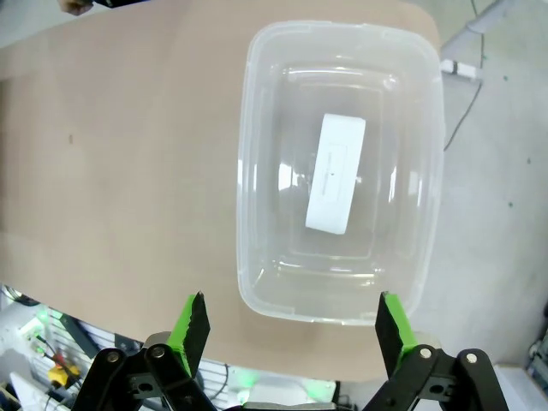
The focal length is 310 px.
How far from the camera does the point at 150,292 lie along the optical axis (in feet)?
1.588

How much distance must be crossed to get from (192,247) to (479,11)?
1.659 metres

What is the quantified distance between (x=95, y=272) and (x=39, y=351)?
0.523 metres

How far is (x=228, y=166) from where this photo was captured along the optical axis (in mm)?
430

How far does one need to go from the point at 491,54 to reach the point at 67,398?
2.170 m

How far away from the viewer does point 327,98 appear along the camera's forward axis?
398mm

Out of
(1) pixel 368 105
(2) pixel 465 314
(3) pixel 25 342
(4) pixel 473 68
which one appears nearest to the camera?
(1) pixel 368 105

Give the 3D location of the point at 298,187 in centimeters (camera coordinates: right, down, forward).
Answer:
(3.3, -3.3, 42.2)

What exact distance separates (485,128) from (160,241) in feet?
4.509

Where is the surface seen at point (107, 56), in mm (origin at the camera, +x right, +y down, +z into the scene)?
(-283, -263, 428)

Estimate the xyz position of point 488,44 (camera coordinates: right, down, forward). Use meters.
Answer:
(1.007, -0.787, 1.059)

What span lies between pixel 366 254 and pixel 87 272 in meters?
0.486

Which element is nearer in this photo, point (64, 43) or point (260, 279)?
point (260, 279)

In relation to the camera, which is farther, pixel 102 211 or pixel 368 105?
pixel 102 211

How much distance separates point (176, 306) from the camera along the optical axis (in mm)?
481

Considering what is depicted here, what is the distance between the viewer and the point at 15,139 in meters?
0.486

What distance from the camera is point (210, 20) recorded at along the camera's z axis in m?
0.398

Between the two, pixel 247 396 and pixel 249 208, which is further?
pixel 247 396

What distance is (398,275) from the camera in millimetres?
405

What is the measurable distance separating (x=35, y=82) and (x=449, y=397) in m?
0.738

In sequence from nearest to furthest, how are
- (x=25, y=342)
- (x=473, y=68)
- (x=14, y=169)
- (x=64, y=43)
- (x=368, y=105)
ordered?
1. (x=368, y=105)
2. (x=64, y=43)
3. (x=14, y=169)
4. (x=25, y=342)
5. (x=473, y=68)

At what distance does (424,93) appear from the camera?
31.7 cm

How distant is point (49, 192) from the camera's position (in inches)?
19.22
